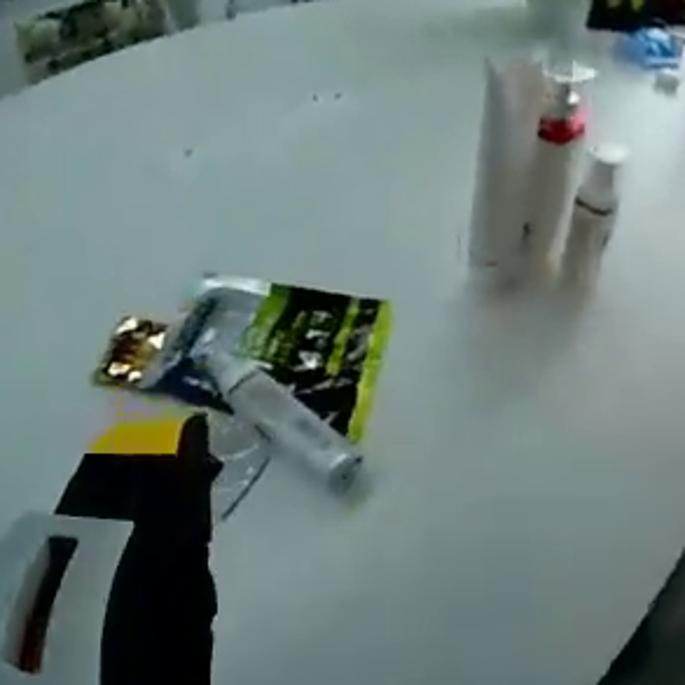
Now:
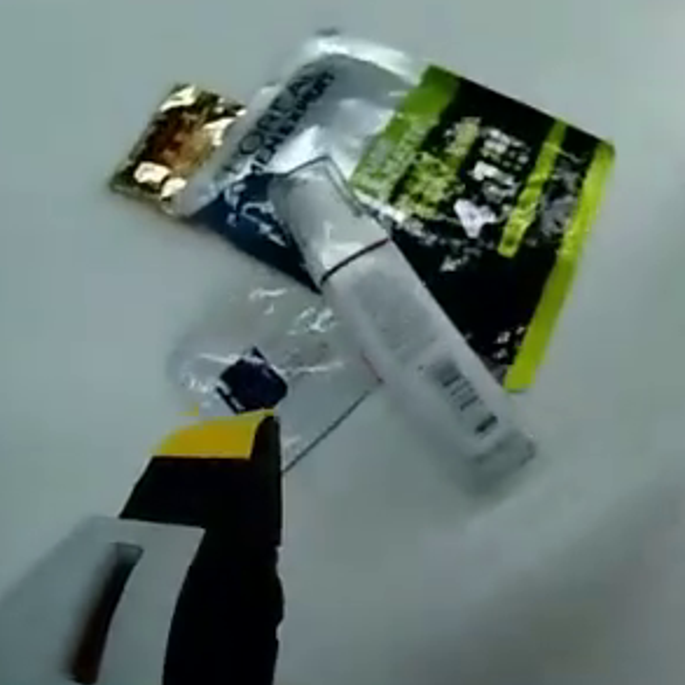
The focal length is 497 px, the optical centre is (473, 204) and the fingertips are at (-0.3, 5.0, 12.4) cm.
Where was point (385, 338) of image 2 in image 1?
[267, 412]
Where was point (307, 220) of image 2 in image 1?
[218, 369]
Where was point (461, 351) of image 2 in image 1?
[308, 413]
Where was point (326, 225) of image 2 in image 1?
[228, 369]
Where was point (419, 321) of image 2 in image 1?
[283, 401]
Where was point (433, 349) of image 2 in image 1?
[293, 413]
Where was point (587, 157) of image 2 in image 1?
[374, 312]
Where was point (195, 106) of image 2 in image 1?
[138, 328]
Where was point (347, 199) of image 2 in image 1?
[237, 358]
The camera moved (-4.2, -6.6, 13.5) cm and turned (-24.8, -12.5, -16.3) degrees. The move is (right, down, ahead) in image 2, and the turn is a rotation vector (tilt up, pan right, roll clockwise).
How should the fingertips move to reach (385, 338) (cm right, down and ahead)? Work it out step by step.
Same point in image 1: (267, 412)
Lens distortion: too large to triangulate
Depth by eye ≈ 14.3 cm
Right of the camera ≈ -2.6 cm
Down from the camera ≈ 4.0 cm
From the fingertips = (right, down, depth) − fingertips = (-2.6, 4.0, 14.3) − (-0.3, 5.0, 12.4) = (-2.3, -1.0, 1.9) cm
Would closing now pinch that exact spot? no
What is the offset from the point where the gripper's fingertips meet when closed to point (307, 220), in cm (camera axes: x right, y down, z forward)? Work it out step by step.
Same point in image 1: (218, 369)
Lens distortion: too large to triangulate
Depth by eye ≈ 16.5 cm
Right of the camera ≈ -5.8 cm
Down from the camera ≈ 0.6 cm
From the fingertips = (right, down, depth) − fingertips = (-5.8, 0.6, 16.5) − (-0.3, 5.0, 12.4) = (-5.5, -4.4, 4.1) cm
Would closing now pinch that exact spot? no
